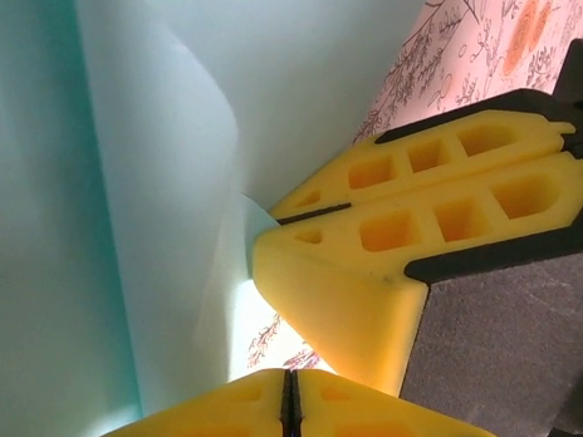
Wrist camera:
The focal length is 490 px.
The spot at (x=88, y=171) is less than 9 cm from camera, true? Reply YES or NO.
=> YES.
